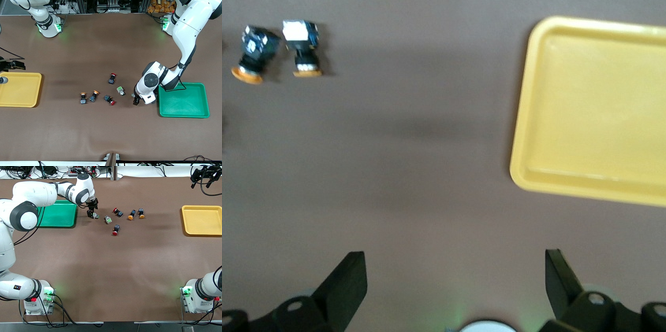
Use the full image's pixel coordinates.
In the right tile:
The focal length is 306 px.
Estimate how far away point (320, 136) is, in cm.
51.8
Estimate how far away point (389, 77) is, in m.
0.472
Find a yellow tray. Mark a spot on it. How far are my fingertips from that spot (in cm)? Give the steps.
Where the fingertips would meet: pixel (456, 255), depth: about 16.4 cm
Yellow tray: pixel (620, 112), depth: about 46.4 cm
Forward = object depth - fingertip depth = 46.4 - 16.4 = 30.0 cm
Right of the fingertips: about 23.1 cm
Down from the fingertips: about -10.9 cm
Straight-line distance = sqrt(forward^2 + right^2 + down^2) = sqrt(30.0^2 + 23.1^2 + (-10.9)^2) = 39.4 cm
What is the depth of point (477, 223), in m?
0.556
